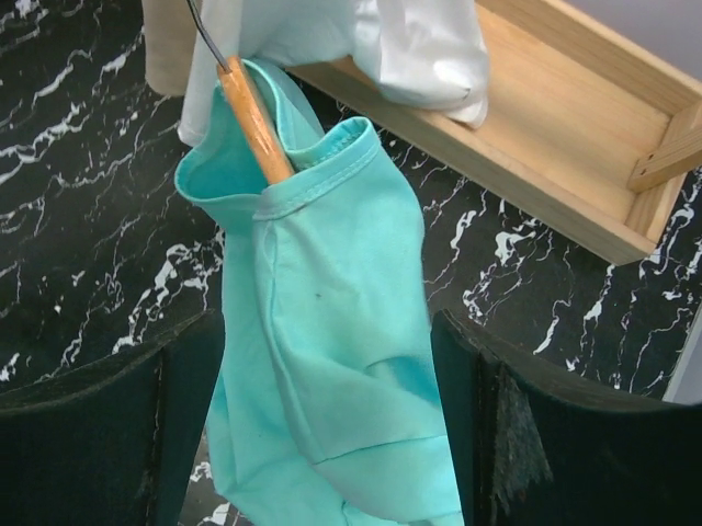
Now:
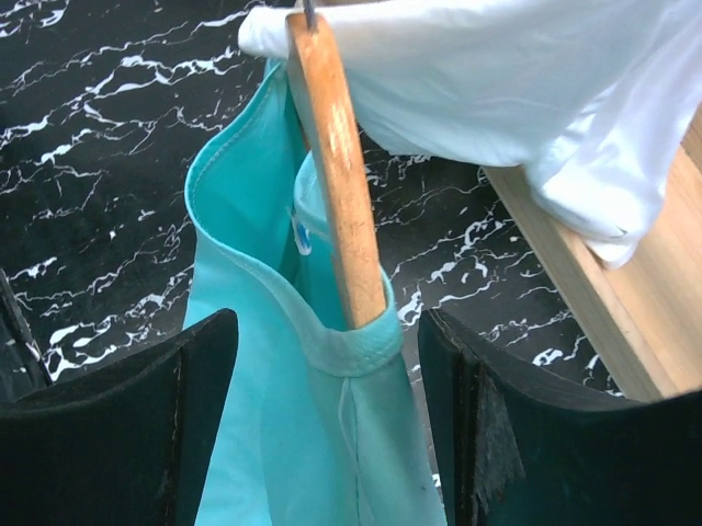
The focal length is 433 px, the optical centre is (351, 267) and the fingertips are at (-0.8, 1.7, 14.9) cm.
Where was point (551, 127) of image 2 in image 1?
[344, 14]
